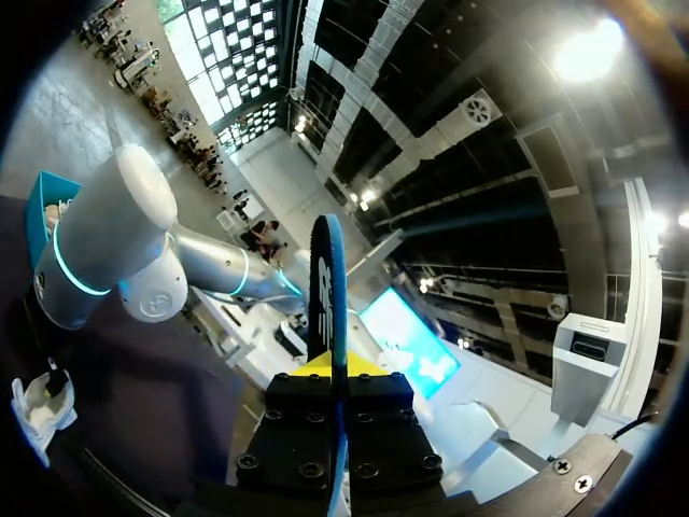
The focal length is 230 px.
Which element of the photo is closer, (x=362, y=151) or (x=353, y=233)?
(x=362, y=151)

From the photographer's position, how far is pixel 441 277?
24.036 feet

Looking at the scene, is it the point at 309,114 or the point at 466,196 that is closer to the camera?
the point at 466,196

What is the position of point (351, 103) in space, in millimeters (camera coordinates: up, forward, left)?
(4610, 5404, -252)

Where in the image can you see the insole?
[329, 276]

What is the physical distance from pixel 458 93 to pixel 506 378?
15.529 feet

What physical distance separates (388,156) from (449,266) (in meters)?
3.882

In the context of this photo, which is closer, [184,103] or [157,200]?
[157,200]

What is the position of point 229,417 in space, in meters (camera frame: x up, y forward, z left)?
(-0.543, 0.599, 0.400)

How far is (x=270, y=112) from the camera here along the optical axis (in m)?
7.721

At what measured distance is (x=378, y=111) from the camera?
15.832 feet

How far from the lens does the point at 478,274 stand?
226.61 inches

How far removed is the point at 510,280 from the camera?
4.739 m

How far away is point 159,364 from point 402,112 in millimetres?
5949

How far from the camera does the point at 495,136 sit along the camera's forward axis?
3213 mm

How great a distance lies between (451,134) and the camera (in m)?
3.834

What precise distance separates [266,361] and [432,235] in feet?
19.197

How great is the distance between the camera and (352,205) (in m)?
8.840
